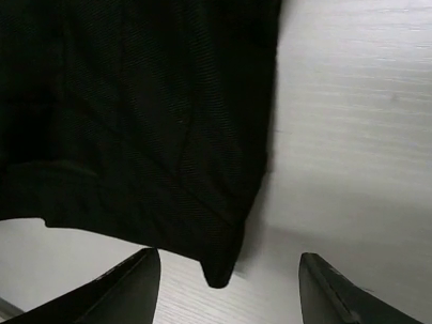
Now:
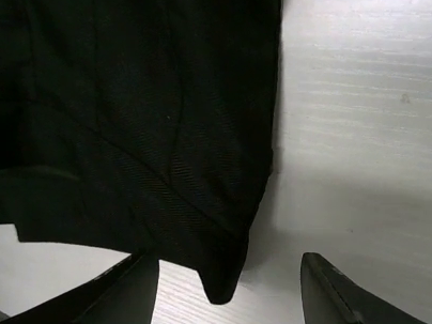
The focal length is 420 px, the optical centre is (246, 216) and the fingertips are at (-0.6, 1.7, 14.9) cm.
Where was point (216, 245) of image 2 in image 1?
[216, 236]
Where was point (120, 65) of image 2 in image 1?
[143, 74]
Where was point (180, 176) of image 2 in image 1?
[187, 174]
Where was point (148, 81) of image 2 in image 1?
[165, 88]
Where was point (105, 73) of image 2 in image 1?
[130, 81]
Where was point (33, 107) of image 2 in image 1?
[62, 108]
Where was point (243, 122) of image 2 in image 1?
[242, 127]
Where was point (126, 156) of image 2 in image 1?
[143, 156]
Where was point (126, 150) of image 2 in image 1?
[143, 150]
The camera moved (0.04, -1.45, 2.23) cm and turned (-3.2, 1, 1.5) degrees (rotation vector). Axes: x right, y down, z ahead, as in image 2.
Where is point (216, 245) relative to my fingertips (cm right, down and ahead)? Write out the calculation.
Same point in image 1: (216, 236)
Lens distortion: small
Without the rotation = (216, 236) rotated by (3.2, -1, -1.5) degrees = (209, 213)
Parallax in y = 213 - 245 = -32 px
Pixels from centre = 213 - 216 = -3 px
Depth = (focal length × move down - pixels from centre × move ahead) / parallax = (420 × (-1.45) - (-3) × 2.23) / (-32) = (-609 - (-6.69)) / (-32) = -602.31 / (-32) = 18.8 cm
Right of the camera = (x - centre x) × depth / focal length = (216 - 246) × 18.8 / 420 = -1.3 cm
Down from the camera = (y - centre y) × depth / focal length = (245 - 216) × 18.8 / 420 = 1.3 cm
From the fingertips = (right, down, depth) - fingertips = (-1.3, 1.3, 18.8) - (-0.6, 1.7, 14.9) = (-0.7, -0.4, 3.9) cm
Would closing now pinch that exact spot? no
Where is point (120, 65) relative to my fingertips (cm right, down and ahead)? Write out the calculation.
Same point in image 1: (143, 74)
Lens distortion: small
Without the rotation = (143, 74) rotated by (3.2, -1, -1.5) degrees = (129, 50)
Parallax in y = 50 - 65 = -15 px
Pixels from centre = 50 - 216 = -166 px
Depth = (focal length × move down - pixels from centre × move ahead) / parallax = (420 × (-1.45) - (-166) × 2.23) / (-15) = (-609 - (-370.18)) / (-15) = -238.82 / (-15) = 15.9 cm
Right of the camera = (x - centre x) × depth / focal length = (120 - 246) × 15.9 / 420 = -4.8 cm
Down from the camera = (y - centre y) × depth / focal length = (65 - 216) × 15.9 / 420 = -5.7 cm
From the fingertips = (right, down, depth) - fingertips = (-4.8, -5.7, 15.9) - (-0.6, 1.7, 14.9) = (-4.2, -7.4, 1.0) cm
Would closing now pinch that exact spot? no
